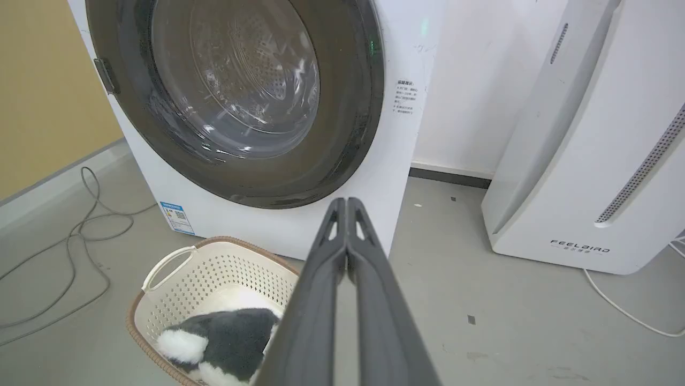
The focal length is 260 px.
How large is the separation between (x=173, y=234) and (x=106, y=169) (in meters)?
0.566

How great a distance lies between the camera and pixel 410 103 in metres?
0.377

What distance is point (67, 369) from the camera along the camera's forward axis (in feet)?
1.579

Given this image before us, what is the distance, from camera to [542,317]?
60.1 cm

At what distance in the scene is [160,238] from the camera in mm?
760

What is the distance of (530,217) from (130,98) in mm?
880

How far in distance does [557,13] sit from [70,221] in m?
1.531

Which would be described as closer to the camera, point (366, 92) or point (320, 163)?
point (366, 92)

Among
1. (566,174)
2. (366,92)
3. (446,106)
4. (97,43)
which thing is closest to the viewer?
(366,92)

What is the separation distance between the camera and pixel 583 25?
451 millimetres

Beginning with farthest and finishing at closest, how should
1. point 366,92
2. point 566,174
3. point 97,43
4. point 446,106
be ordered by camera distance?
1. point 446,106
2. point 566,174
3. point 97,43
4. point 366,92

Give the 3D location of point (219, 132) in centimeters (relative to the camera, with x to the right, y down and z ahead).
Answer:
(-24.6, -11.6, 52.9)

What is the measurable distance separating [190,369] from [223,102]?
1.549 ft

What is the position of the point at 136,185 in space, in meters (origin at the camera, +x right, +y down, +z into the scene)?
(-0.758, -0.018, 0.959)

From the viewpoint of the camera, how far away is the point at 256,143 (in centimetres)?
52.0

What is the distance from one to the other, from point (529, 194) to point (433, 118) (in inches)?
15.13

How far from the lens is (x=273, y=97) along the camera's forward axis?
0.470m

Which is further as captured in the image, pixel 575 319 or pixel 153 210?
pixel 153 210

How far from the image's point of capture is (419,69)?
0.348 m

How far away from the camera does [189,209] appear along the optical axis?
0.659 metres

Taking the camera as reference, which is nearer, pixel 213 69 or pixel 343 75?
pixel 343 75

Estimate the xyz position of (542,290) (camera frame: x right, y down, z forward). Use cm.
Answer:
(51.5, 25.6, 65.6)

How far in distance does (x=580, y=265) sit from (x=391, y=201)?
0.606 m
